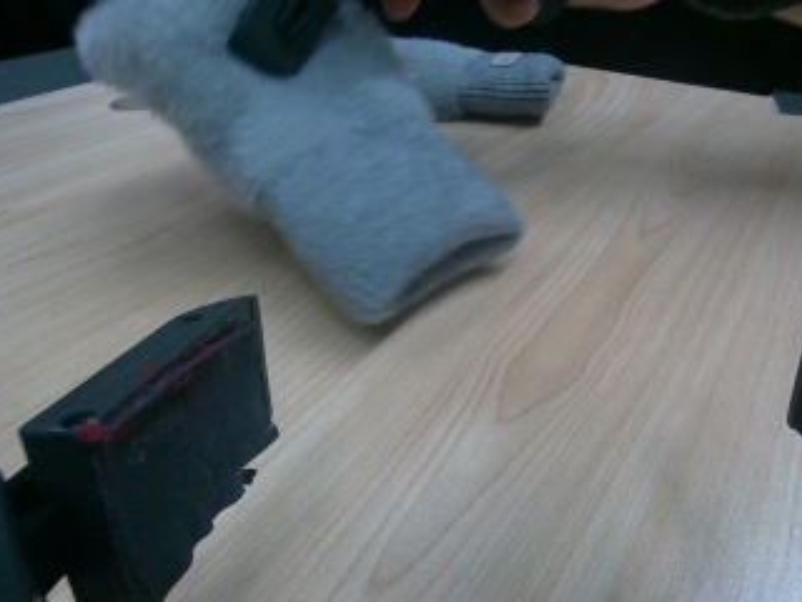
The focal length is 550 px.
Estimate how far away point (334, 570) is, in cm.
13.2
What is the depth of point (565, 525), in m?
0.140
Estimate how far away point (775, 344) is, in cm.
19.3
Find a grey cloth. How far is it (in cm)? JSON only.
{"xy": [329, 154], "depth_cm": 19.9}
